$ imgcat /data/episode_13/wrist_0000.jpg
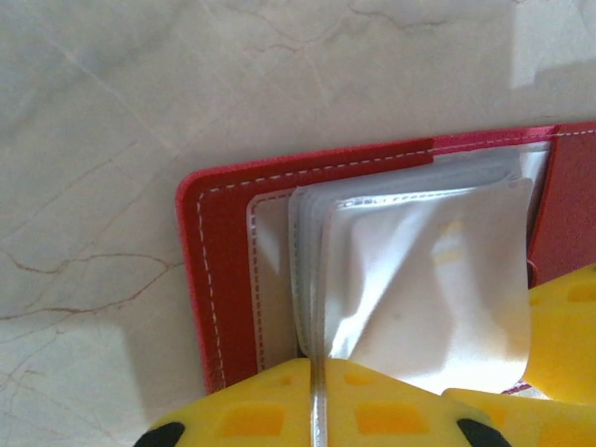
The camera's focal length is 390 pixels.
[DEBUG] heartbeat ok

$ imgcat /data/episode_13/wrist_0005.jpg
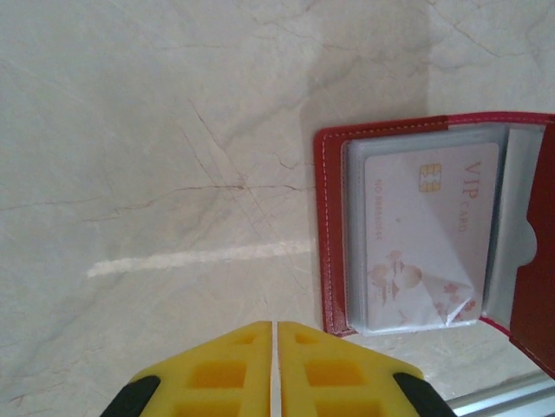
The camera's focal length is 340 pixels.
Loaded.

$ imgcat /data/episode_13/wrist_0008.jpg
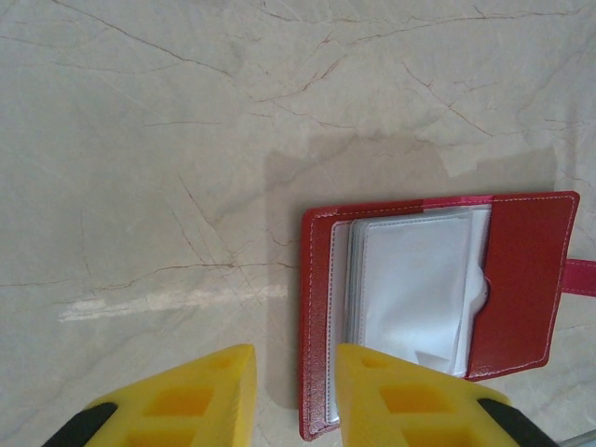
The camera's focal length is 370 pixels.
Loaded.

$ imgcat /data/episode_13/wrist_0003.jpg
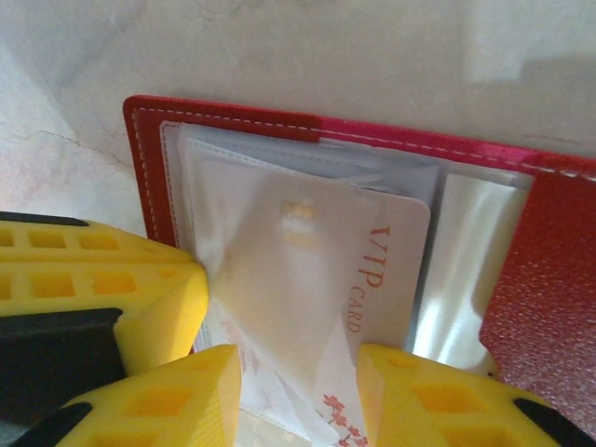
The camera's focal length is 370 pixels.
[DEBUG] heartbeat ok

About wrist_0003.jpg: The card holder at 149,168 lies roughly 7.1 cm from the fingertips.
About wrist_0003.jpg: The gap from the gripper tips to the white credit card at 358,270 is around 3.0 cm.
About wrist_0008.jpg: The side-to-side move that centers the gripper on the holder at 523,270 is 12.1 cm right.
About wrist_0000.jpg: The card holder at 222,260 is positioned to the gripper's left.
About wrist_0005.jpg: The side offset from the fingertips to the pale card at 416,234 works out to 6.1 cm right.
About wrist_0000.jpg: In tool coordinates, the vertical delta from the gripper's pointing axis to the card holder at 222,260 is 3.3 cm up.
